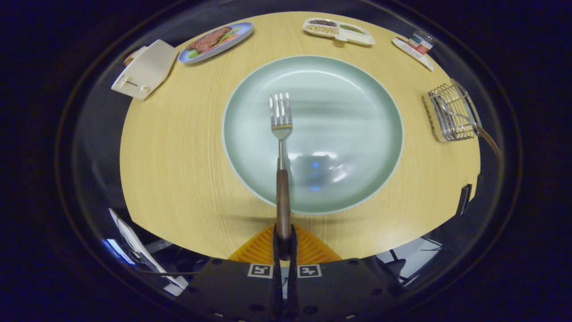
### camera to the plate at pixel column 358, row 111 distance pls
0.151 m

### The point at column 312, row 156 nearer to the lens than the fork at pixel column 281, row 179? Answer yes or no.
no

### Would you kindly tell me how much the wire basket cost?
Sorry, the photo can't show its price.

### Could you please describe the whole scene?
A wide-angle view shows a light wooden table with a large, round, pale green plate in the middle and a fork with a brown handle extending over it. Around the far side of the table are a white container, a blue oval dish with what looks like meat on it, a divided white tray and a small wire basket. The edges of the picture are dark.

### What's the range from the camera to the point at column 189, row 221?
0.168 m

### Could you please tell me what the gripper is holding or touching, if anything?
The gripper appears to be holding a fork by its brown handle.

